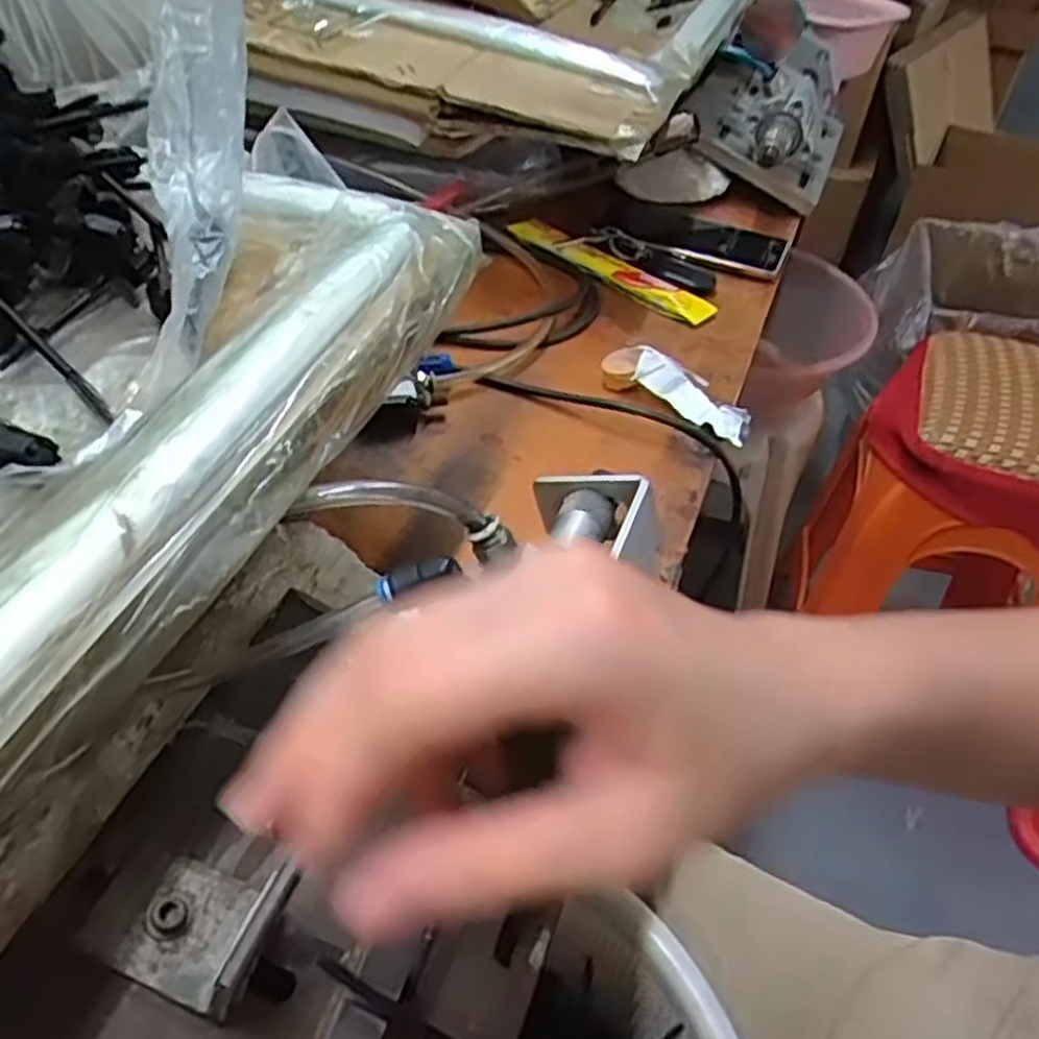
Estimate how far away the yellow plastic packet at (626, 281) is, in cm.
69.3
